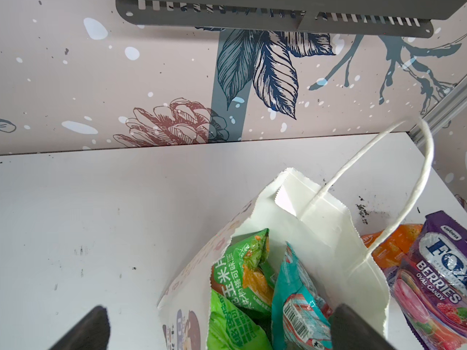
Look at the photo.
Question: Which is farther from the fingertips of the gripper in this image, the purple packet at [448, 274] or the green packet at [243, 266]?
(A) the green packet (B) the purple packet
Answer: (B)

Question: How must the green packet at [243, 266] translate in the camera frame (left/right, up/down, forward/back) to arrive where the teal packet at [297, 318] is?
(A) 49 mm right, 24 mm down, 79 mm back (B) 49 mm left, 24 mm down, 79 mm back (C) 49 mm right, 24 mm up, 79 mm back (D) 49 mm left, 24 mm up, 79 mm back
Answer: (A)

